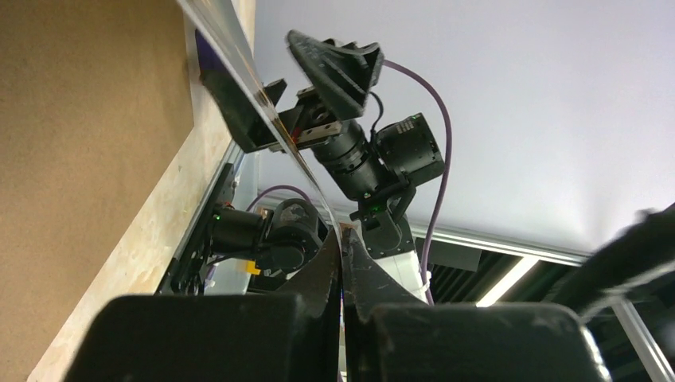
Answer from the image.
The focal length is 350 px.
What distance is the surface at (x=609, y=131) from the camera at? A rough figure will do. Say it as you would aloud.
six hundred sixty millimetres
Tell me the distance from the viewpoint to the surface at (x=438, y=166). A rough figure will do. Say it as you would aloud.
three hundred seventy-eight millimetres
For the surface at (x=251, y=243) and the surface at (x=76, y=119), which is farther from the camera?
the surface at (x=251, y=243)
Please compare the surface at (x=72, y=345) and the surface at (x=296, y=181) and say which is nearer to the camera.
the surface at (x=72, y=345)
Find the depth of the surface at (x=342, y=153). A rough figure will do. Say it as you would aloud.
three hundred fifty-one millimetres
Please compute the straight-line distance between the surface at (x=438, y=166) and the surface at (x=76, y=119). A rough figure will do. Say it as you would aloud.
three hundred seventeen millimetres
